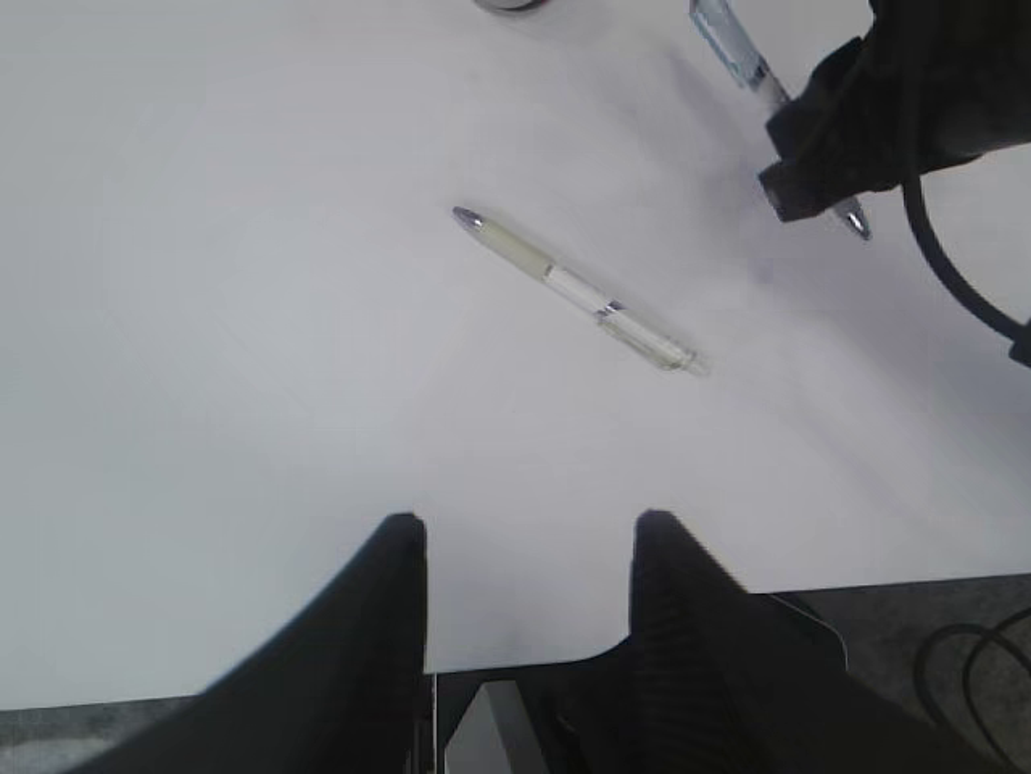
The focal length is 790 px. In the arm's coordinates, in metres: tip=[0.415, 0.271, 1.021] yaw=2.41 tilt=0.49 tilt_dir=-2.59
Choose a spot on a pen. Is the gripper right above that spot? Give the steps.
Pen: pixel (664, 353)
Going straight down, the gripper lands at: (440, 482)
Gap right in the picture ≈ 0.107 m
Gap up in the picture ≈ 0.063 m
Picture right, in the arm's axes = (cos(yaw), sin(yaw)) = (cos(2.41), sin(2.41)) = (-0.744, 0.668)
Picture up, in the arm's axes = (-sin(yaw), cos(yaw)) = (-0.668, -0.744)
Move = gap right × picture right + gap up × picture up = 0.107 × (-0.744, 0.668) + 0.063 × (-0.668, -0.744) = (-0.122, 0.025) m
Goal = tip + move = (0.415, 0.271) + (-0.122, 0.025) = (0.293, 0.296) m
Distance to move = √((-0.122)² + 0.025²) = 0.125 m
Lined up (within 0.02 m)? 0.125 ≥ 0.02, so no
